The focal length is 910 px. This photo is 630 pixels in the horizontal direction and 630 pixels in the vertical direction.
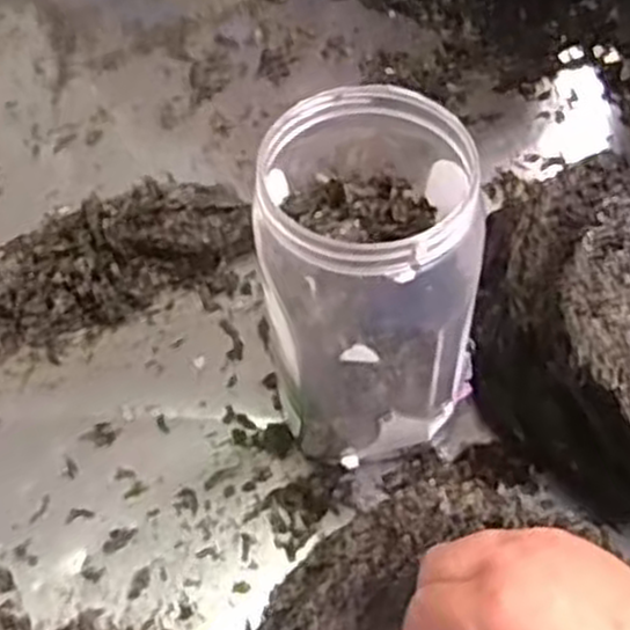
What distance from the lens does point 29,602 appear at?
1.818 ft

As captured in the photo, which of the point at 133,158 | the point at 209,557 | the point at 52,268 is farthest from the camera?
the point at 133,158

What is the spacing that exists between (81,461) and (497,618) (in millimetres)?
317

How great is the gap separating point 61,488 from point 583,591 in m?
0.34

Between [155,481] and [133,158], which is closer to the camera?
[155,481]

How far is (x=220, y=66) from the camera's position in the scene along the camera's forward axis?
2.570 feet

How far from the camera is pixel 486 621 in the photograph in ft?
1.22

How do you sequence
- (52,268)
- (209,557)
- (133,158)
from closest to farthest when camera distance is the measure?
1. (209,557)
2. (52,268)
3. (133,158)

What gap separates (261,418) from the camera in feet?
1.99

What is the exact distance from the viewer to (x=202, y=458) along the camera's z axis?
0.60 m

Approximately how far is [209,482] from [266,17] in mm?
440

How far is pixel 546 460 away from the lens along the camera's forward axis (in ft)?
1.83

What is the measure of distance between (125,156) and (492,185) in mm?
293

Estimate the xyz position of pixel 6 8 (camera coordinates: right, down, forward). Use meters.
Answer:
(-0.286, -0.285, 0.847)

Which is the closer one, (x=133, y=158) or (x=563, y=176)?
(x=563, y=176)

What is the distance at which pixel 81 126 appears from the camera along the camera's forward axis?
0.76 m

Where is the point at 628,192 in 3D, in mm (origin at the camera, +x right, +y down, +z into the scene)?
(193, -75, 542)

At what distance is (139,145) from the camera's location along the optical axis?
0.74 metres

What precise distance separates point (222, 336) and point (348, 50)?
1.004ft

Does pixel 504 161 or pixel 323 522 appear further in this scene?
pixel 504 161

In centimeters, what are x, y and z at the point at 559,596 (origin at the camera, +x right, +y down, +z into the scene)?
(9.9, 11.2, 37.4)

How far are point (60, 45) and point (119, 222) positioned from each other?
0.765 ft

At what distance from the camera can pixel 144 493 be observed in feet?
1.92
